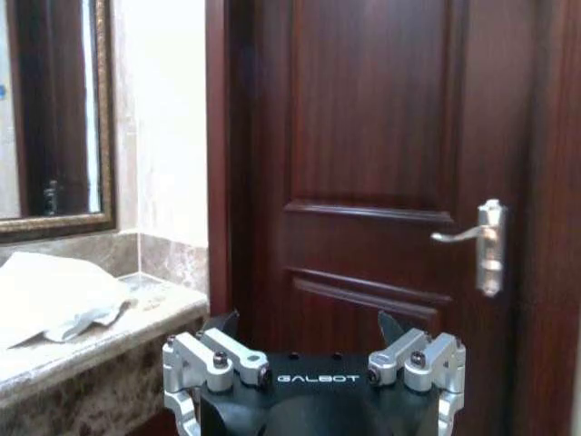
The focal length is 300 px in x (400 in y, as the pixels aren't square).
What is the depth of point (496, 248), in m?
0.566
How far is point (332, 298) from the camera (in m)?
0.772
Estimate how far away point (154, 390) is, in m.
0.763
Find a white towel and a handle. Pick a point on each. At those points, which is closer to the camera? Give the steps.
White towel: pixel (53, 295), depth ≈ 64.8 cm
Handle: pixel (488, 235), depth ≈ 56.7 cm
Comparison: 56.7 < 64.8
Answer: handle
